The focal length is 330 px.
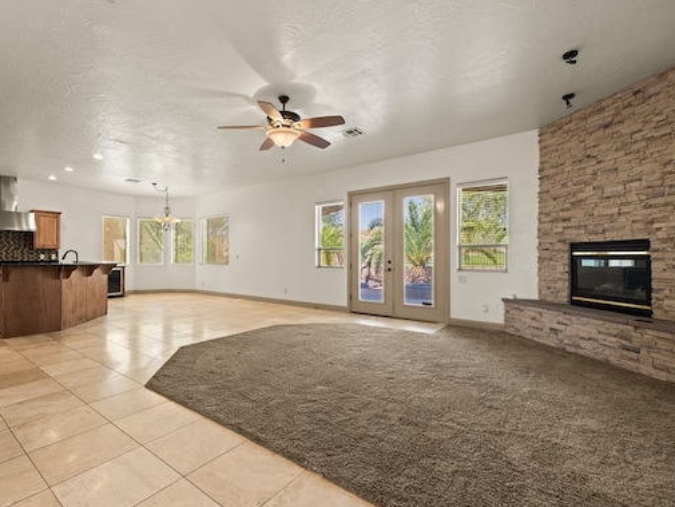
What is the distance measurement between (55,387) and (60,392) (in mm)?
175

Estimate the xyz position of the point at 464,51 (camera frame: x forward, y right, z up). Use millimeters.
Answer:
(3126, 1137, 1859)

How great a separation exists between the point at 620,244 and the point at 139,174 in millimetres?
8528

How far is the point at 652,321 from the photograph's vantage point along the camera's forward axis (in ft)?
12.5

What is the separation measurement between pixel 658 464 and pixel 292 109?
4.37 metres

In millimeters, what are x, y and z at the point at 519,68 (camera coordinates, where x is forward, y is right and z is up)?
(3492, 1797, 1865)

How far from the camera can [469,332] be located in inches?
214

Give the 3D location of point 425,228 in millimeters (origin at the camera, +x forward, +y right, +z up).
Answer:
(6301, 1583, 481)

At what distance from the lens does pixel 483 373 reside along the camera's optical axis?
11.6ft

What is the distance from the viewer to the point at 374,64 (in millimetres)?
3217

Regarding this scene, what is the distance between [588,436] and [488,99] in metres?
3.57

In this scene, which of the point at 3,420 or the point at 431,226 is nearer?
the point at 3,420

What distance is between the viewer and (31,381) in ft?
9.29

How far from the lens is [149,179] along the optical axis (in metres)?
7.58

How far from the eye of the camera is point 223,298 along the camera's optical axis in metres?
8.95

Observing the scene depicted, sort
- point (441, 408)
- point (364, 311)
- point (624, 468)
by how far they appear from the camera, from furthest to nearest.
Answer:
1. point (364, 311)
2. point (441, 408)
3. point (624, 468)

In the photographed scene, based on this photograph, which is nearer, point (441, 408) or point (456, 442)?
point (456, 442)

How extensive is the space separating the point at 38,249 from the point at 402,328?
887cm

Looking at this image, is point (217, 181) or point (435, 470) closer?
point (435, 470)

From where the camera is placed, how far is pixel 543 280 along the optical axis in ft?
17.2

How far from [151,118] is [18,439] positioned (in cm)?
382

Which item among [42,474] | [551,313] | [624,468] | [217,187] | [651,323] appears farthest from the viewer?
[217,187]

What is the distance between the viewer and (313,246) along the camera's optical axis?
7.62 metres
